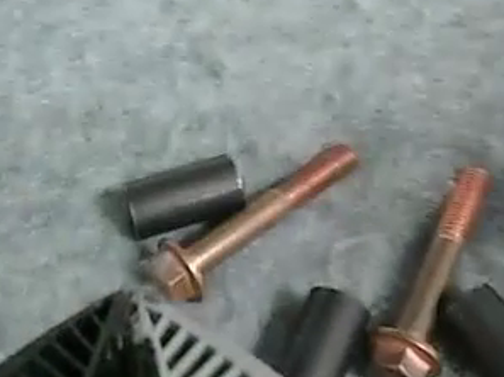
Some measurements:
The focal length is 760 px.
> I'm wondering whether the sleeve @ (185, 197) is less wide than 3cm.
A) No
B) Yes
B
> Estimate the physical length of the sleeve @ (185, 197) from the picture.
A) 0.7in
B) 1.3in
B
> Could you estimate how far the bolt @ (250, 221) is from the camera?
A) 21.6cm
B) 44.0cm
A
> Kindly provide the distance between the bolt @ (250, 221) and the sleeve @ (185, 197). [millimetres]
19mm
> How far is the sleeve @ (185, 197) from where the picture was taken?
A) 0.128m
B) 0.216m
B
